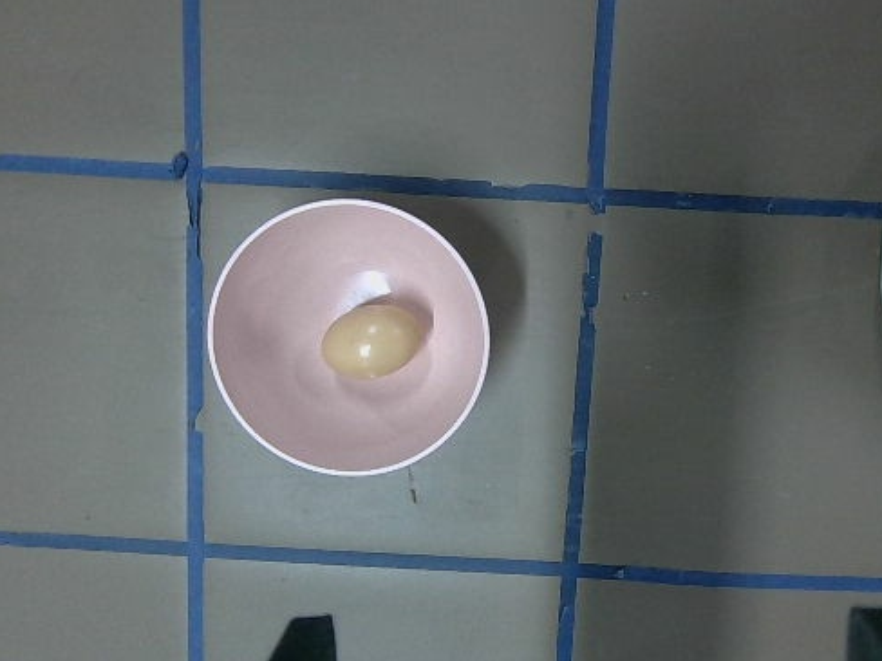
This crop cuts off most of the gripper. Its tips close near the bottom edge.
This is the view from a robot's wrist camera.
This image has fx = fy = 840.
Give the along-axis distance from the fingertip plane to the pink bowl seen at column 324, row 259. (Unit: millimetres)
330 millimetres ahead.
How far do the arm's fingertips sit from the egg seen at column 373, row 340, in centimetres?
32.3 centimetres away.
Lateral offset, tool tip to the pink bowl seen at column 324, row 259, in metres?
0.127 metres to the left or so.
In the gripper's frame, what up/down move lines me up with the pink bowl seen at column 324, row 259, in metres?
The gripper should go 0.064 metres up.
